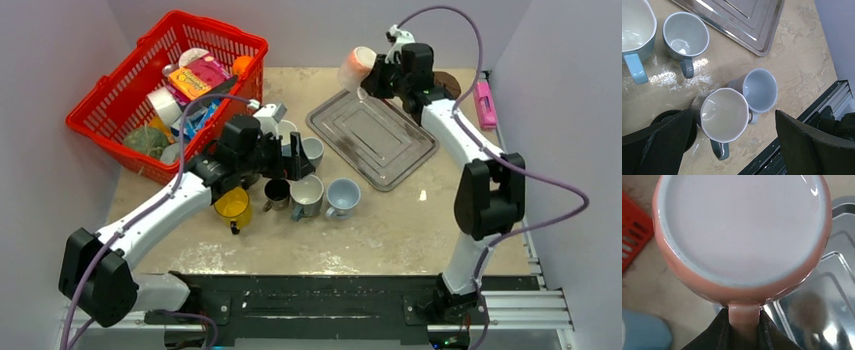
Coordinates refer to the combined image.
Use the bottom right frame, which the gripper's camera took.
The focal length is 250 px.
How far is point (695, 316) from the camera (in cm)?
39.5
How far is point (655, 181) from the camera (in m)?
0.492
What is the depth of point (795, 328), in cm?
33.7
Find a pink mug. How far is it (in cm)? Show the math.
Position in the image: (740, 214)
Edge pixels: (680, 280), (827, 187)
Apparent size = √((827 - 680)² + (280 - 187)²) = 174 px
Physical size ≈ 7.3 cm
Depth = focal length · physical size / apparent size = 250 · 7.3 / 174 = 10.5 cm
